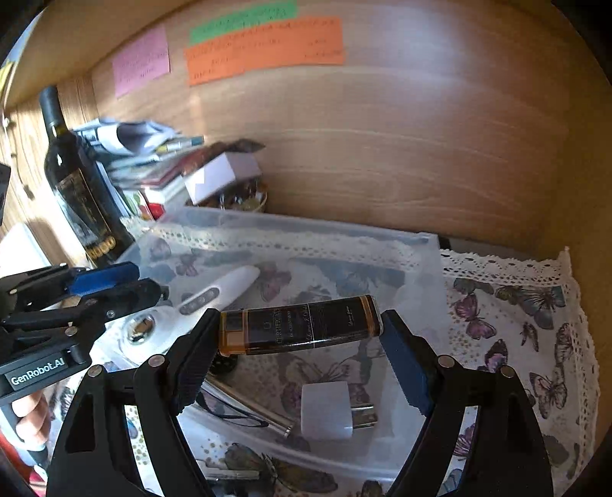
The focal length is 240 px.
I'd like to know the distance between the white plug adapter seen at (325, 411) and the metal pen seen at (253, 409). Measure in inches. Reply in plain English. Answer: The straight-line distance between the white plug adapter seen at (325, 411) and the metal pen seen at (253, 409) is 2.4 in.
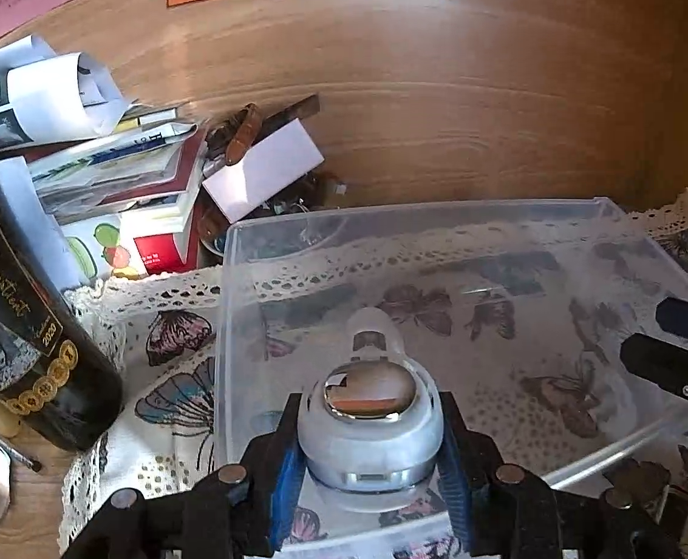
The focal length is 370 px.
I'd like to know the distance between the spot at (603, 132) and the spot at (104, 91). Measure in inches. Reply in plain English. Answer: The straight-line distance between the spot at (603, 132) and the spot at (104, 91) is 18.4 in.
